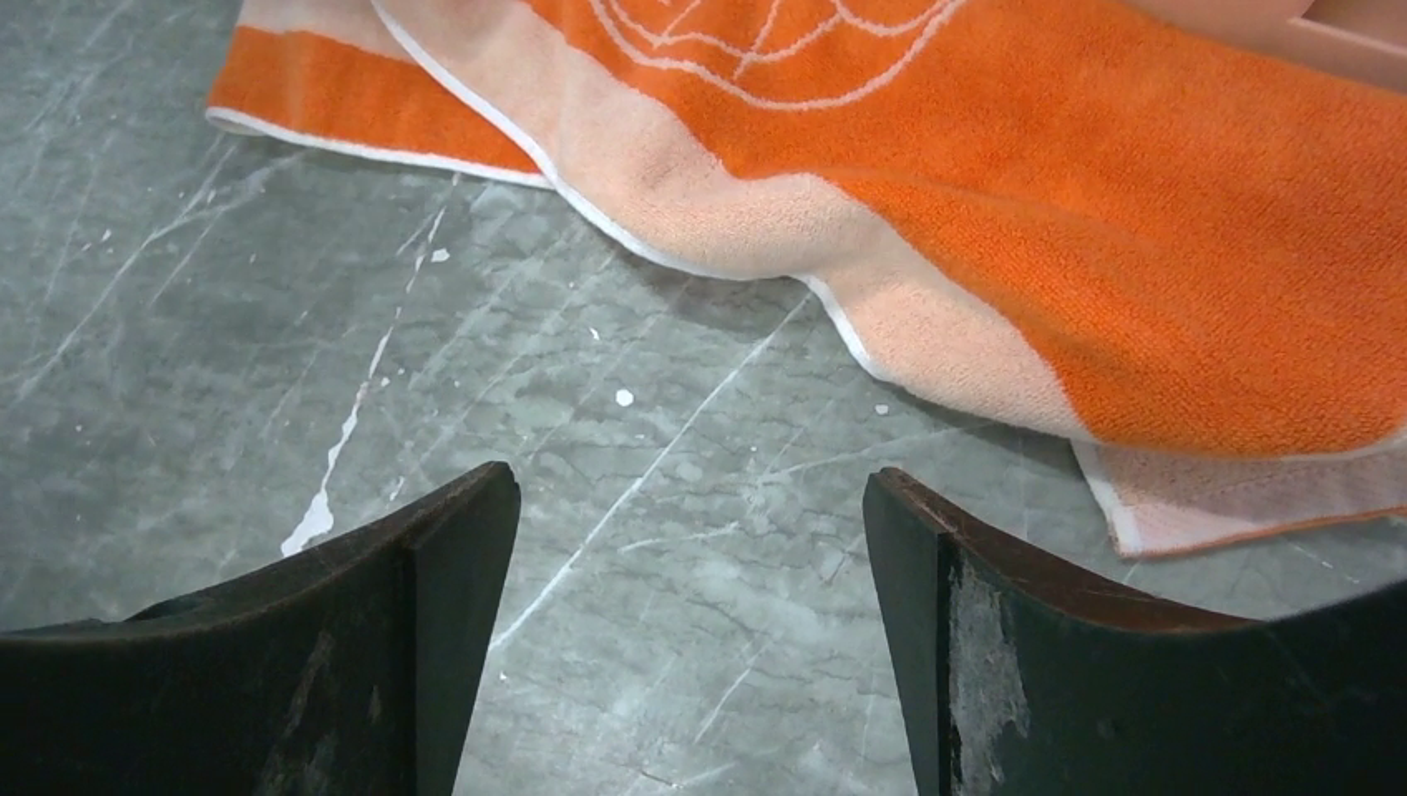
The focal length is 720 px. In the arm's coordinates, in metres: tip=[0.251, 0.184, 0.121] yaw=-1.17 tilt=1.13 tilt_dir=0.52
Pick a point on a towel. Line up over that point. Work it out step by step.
Towel: pixel (1077, 199)
Going straight down, the gripper lands at: (781, 521)
Error right in the image ≈ 0.103 m
Error up in the image ≈ 0.101 m
Image right, in the arm's axes = (cos(yaw), sin(yaw)) = (cos(-1.17), sin(-1.17)) = (0.390, -0.921)
Image up, in the arm's axes = (-sin(yaw), cos(yaw)) = (0.921, 0.390)
Move = error right * image right + error up * image up = 0.103 * (0.390, -0.921) + 0.101 * (0.921, 0.390) = (0.133, -0.055) m
New position = tip + move = (0.251, 0.184) + (0.133, -0.055) = (0.384, 0.129) m
Length of the move = sqrt(0.133^2 + (-0.055)^2) = 0.144 m
Lined up to begin with (within 0.02 m)? 0.144 >= 0.02, so no
